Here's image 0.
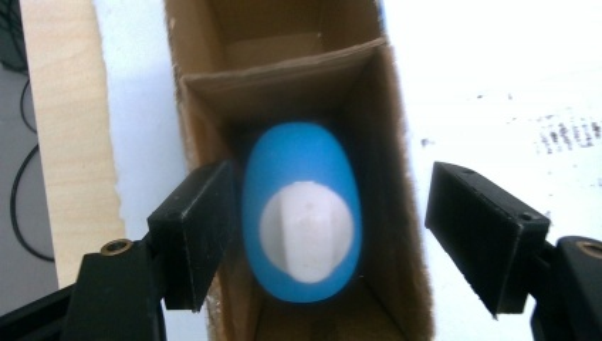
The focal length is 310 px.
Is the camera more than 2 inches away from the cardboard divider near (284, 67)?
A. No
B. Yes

B.

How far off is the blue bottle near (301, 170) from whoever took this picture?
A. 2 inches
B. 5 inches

B.

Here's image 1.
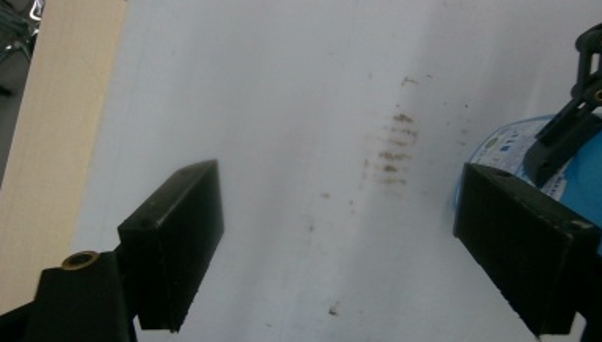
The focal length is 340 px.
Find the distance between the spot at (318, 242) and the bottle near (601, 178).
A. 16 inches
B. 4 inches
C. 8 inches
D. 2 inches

C.

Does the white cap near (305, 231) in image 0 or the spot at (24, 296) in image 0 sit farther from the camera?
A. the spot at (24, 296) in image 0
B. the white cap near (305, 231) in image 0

A.

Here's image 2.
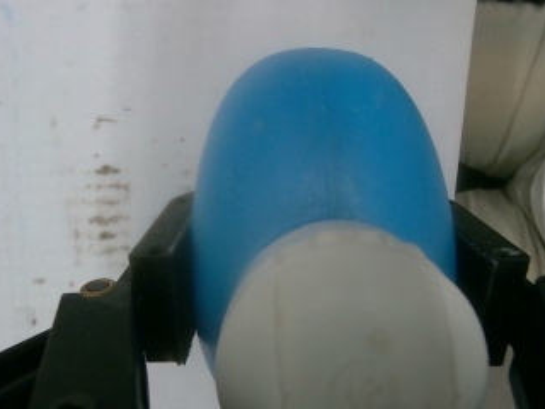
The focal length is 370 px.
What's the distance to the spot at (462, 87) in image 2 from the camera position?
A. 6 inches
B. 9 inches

B.

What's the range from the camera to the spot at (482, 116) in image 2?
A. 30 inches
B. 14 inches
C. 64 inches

B.

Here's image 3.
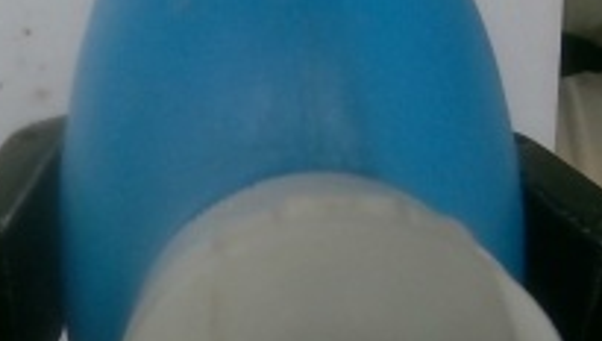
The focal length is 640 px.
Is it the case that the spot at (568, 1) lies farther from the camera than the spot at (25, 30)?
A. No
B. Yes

B.

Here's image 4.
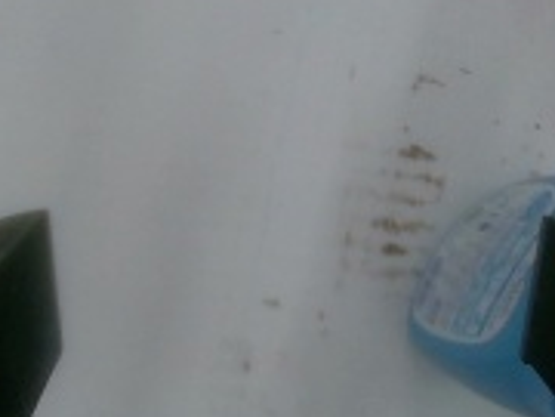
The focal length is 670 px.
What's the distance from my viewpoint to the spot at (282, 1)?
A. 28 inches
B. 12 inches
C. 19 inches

B.

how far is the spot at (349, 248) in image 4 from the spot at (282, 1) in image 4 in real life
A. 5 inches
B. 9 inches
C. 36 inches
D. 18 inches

A.

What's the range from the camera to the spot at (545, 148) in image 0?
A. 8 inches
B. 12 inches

B.

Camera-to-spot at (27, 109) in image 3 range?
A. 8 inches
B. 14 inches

A.

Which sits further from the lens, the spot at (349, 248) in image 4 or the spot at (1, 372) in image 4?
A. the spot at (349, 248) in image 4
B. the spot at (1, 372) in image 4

A.

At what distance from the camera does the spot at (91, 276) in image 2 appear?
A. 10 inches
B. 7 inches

A.

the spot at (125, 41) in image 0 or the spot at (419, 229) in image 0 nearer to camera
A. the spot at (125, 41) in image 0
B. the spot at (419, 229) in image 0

B.

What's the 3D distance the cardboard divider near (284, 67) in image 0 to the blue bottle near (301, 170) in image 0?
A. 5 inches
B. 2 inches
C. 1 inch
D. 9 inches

B.

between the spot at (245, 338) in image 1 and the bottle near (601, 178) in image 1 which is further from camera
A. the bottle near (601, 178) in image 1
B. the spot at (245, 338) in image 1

B.

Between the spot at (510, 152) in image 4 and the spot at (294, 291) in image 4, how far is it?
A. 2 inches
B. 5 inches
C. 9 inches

B.

